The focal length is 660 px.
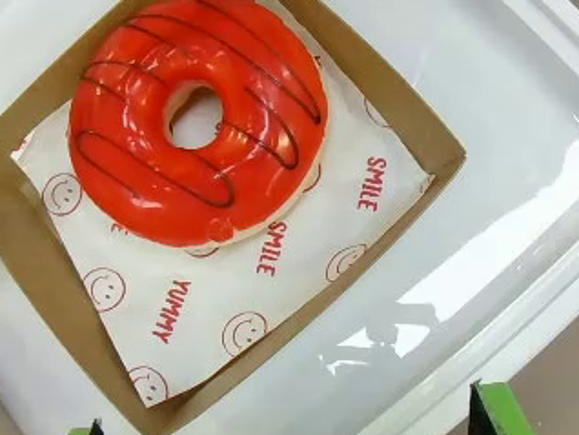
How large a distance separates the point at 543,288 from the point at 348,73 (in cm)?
10.5

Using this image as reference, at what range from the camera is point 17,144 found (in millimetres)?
251

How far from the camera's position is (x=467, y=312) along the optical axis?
229mm

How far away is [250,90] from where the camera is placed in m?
0.215

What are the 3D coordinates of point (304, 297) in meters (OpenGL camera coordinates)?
(0.006, -0.029, -0.239)

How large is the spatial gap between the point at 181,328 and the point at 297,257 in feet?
0.166

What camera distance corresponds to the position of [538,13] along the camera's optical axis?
0.225 meters

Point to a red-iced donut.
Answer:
(201, 121)

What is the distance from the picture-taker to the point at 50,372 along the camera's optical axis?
247 mm

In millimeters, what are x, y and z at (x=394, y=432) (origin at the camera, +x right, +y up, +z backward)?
(35, -71, -210)

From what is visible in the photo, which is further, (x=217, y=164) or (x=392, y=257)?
(x=392, y=257)

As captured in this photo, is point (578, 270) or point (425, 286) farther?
point (425, 286)

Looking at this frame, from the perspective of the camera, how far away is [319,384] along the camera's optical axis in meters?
0.235

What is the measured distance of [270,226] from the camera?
0.243 meters

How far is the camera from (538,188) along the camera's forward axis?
234mm

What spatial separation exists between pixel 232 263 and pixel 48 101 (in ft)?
0.321

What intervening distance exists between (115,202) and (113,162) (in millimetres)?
14
